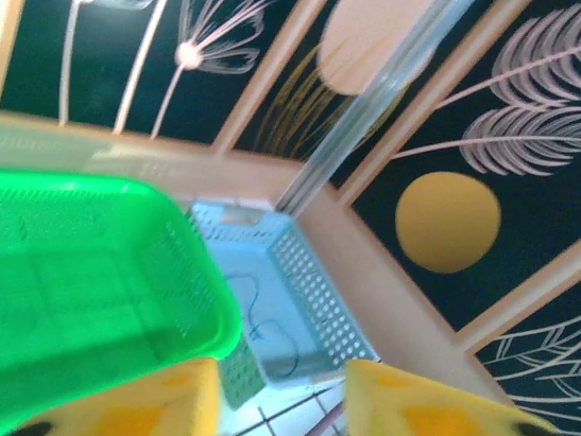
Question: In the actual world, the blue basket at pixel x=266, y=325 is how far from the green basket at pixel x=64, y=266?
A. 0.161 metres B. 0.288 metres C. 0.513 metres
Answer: B

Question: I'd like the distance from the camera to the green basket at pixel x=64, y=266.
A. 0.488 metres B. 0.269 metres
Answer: A

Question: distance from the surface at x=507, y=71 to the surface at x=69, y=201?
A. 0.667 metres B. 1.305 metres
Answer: A

